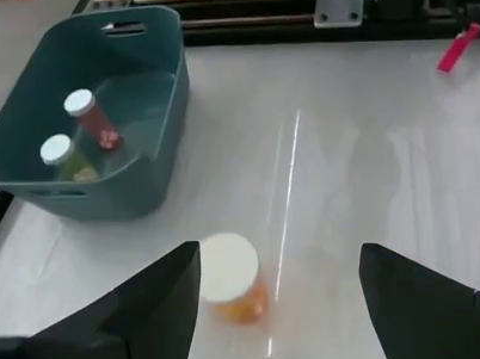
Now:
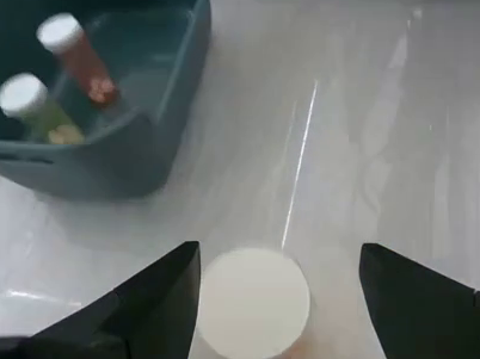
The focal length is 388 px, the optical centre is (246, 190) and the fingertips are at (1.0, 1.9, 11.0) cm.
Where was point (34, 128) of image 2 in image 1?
[61, 171]
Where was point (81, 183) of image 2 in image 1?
[100, 208]
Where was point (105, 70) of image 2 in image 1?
[112, 125]
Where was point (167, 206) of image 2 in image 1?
[164, 221]
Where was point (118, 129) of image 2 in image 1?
[127, 168]
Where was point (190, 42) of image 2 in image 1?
[174, 98]
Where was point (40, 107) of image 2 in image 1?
[68, 157]
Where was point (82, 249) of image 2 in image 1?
[102, 260]
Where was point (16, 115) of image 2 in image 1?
[53, 163]
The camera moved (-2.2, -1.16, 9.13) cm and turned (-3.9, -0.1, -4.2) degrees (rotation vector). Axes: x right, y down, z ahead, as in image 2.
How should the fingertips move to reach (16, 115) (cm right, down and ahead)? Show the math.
In image 1: (53, 163)
Lens distortion: small
With the camera's turn undone = (53, 163) rotated by (3.9, 0.1, 4.2) degrees = (56, 122)
Shift in x = 56 - 16 = 40 px
Pixels from centre = 56 - 246 = -190 px
Depth = (focal length * move right - pixels from centre * move ahead) / shift = (388 * (-2.2) - (-190) * 9.13) / 40 = (-853.6 - (-1734.7)) / 40 = 881.1 / 40 = 22.0 cm
Right of the camera ≈ -13.3 cm
Down from the camera ≈ -4.3 cm
From the fingertips = (right, down, depth) - fingertips = (-13.3, -4.3, 22.0) - (1.0, 1.9, 11.0) = (-14.3, -6.2, 11.0) cm
Between the fingers? no
